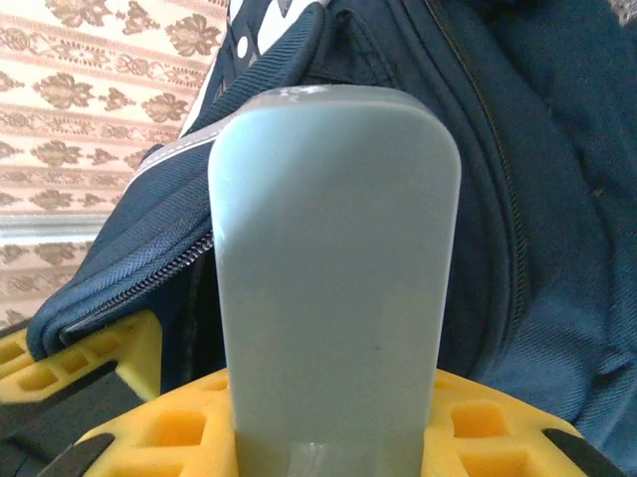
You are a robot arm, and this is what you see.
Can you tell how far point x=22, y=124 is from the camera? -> 21.9 inches
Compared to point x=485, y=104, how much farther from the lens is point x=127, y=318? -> 1.4 inches
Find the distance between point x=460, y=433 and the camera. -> 2.6 inches
